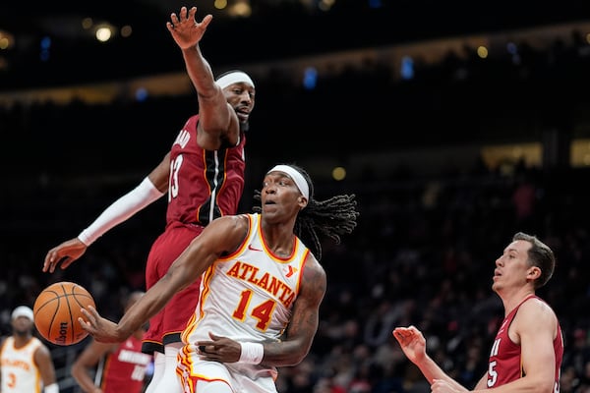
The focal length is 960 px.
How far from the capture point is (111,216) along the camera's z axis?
19.9 feet

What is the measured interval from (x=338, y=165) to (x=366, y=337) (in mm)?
9061

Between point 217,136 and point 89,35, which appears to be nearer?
point 217,136

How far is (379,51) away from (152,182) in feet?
56.9

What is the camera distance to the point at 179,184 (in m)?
5.75

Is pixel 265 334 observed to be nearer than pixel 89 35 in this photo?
Yes

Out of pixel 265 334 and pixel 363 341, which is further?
pixel 363 341

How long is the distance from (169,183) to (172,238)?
0.44m

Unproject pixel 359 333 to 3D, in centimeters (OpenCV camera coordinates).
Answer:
(101, 215, 1503)

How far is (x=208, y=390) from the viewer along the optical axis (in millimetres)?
4844

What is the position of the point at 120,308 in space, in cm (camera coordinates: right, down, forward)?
(-336, 217, 1845)

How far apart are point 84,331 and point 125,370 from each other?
3.72 m

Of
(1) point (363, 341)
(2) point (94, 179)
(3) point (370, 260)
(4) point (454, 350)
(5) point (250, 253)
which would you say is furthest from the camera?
(2) point (94, 179)

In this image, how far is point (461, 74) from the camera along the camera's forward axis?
18500mm

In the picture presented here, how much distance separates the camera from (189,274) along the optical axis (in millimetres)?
4875

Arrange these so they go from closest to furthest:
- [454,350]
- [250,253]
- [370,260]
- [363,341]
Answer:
[250,253]
[454,350]
[363,341]
[370,260]

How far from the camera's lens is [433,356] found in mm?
12414

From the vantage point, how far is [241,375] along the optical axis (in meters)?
5.05

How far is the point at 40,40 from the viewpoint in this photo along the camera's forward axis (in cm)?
2722

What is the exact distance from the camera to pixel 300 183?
531cm

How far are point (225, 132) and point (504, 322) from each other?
1.92 m

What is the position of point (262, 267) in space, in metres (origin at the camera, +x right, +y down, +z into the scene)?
(-0.17, 0.38, 5.08)

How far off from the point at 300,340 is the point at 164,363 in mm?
844
